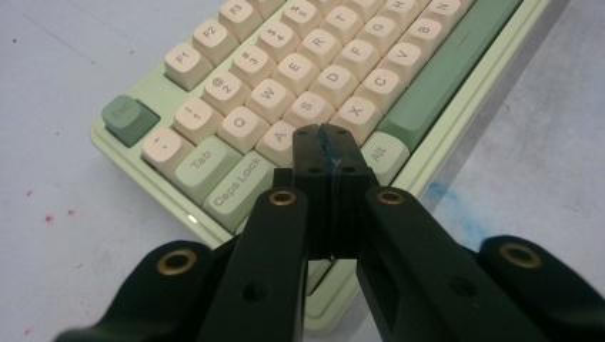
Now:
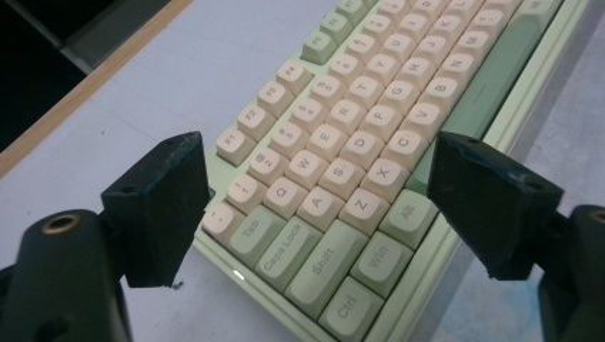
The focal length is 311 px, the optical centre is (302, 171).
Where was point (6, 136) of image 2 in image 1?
out of view
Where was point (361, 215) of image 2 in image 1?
hidden
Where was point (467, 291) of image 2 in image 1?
hidden
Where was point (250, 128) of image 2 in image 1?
[208, 48]
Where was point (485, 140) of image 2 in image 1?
[462, 90]
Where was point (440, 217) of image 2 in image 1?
[411, 161]
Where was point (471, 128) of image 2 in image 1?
[450, 77]
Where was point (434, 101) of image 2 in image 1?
[416, 43]
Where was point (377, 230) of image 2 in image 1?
hidden
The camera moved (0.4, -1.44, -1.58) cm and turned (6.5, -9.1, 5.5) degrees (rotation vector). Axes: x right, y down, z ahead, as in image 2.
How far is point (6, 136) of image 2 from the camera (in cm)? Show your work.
Match in image 1: out of view, so can't triangulate
Estimated depth: about 130.7 cm
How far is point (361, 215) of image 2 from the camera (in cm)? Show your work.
Match in image 1: hidden, so can't triangulate
Estimated depth: about 13.6 cm
